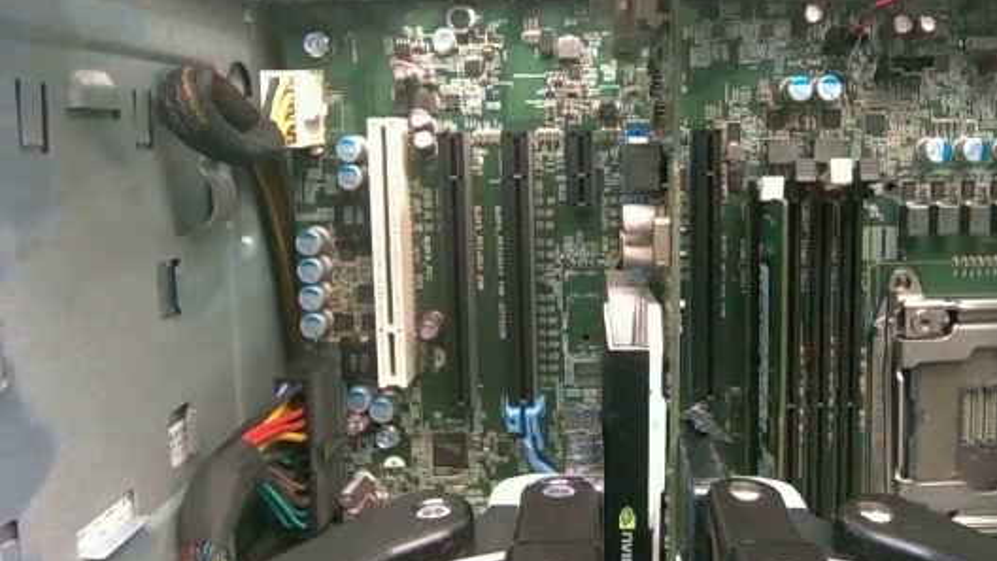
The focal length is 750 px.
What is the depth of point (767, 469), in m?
0.248
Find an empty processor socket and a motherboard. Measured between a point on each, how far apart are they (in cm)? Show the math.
Empty processor socket: at (982, 397), depth ≈ 25.3 cm
Motherboard: at (946, 38), depth ≈ 24.3 cm
Offset across the image ≈ 12.2 cm
Depth offset = 25.3 - 24.3 = 1.0 cm
Total distance = √(offset across the image² + depth offset²) = √(12.2² + 1.0²) = 12.2 cm
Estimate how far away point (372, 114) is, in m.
0.243
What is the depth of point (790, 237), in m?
0.244
